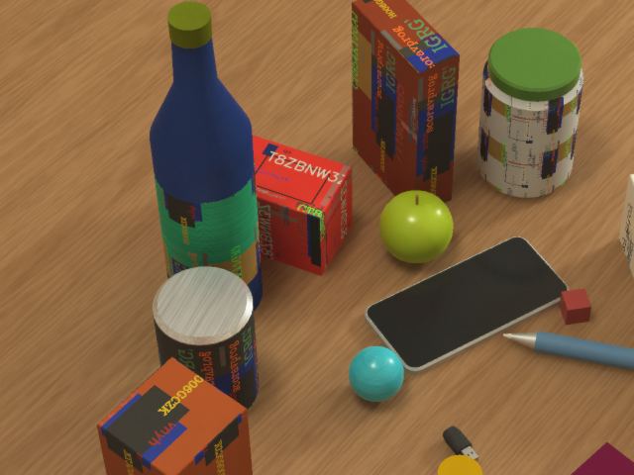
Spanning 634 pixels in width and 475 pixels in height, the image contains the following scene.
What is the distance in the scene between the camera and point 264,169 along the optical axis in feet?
4.69

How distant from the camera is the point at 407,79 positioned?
1.38 meters

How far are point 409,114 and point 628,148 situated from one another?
0.24 metres

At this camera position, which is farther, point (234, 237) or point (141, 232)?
point (141, 232)

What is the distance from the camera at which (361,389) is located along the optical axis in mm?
1341

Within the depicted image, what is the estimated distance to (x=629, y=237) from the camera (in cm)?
143.6

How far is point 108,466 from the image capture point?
1.15m

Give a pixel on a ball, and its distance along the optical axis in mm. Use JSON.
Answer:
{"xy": [375, 373], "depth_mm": 1334}

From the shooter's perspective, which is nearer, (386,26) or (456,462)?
(456,462)

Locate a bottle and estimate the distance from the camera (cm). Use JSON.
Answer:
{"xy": [204, 161], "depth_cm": 127.2}

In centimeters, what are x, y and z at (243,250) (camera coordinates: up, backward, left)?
(-1.0, -136.0, 5.7)

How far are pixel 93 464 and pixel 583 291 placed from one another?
1.348ft

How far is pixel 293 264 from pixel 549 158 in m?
0.23

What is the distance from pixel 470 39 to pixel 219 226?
416 mm

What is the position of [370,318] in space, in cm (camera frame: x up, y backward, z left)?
(-6.5, -140.8, -4.3)

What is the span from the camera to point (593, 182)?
151.1 cm

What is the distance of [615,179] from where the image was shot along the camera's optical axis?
59.57 inches

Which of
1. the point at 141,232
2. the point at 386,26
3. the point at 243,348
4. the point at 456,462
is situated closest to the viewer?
the point at 456,462

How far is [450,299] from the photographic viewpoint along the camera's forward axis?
1419 millimetres
